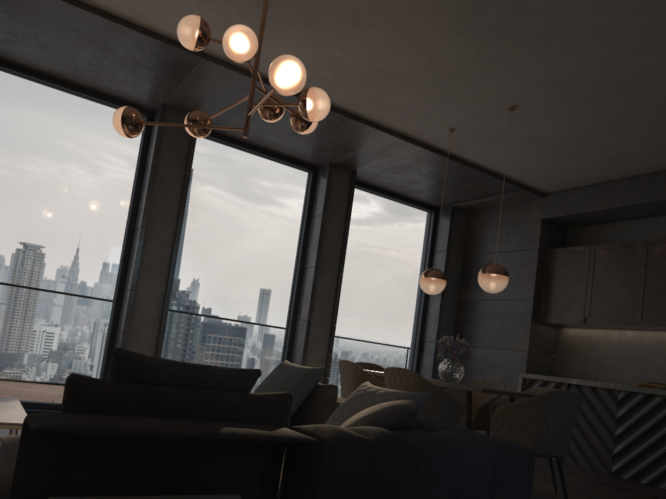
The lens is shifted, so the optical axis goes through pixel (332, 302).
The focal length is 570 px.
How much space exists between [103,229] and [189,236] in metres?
0.84

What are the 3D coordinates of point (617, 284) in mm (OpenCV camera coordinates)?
(2923, -183, 5899)

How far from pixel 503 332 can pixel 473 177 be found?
1874 mm

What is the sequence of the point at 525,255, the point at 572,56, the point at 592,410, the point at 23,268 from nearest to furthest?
the point at 572,56 < the point at 23,268 < the point at 592,410 < the point at 525,255

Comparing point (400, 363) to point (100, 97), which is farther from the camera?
point (400, 363)

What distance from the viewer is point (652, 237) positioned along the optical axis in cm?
603

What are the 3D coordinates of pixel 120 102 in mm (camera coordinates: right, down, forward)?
(-2037, -1912, 5508)

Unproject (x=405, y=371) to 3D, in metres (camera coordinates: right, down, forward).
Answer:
(0.50, 0.48, 3.97)

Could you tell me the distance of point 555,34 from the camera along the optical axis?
3.64 meters

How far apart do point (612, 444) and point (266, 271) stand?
12.8ft

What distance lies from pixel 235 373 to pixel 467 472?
99 centimetres

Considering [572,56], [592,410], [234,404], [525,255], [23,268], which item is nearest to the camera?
[234,404]

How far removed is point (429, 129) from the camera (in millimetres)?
5344

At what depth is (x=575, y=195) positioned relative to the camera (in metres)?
6.33

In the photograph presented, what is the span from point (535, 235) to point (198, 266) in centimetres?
386

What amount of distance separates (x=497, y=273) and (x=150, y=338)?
320cm

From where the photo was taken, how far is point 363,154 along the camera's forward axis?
20.0ft

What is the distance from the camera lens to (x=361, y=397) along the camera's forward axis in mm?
2984

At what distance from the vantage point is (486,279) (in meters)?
4.47

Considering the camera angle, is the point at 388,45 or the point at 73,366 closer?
the point at 388,45

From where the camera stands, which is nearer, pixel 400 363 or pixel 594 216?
pixel 594 216

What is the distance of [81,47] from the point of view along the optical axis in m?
4.56

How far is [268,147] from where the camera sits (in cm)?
625
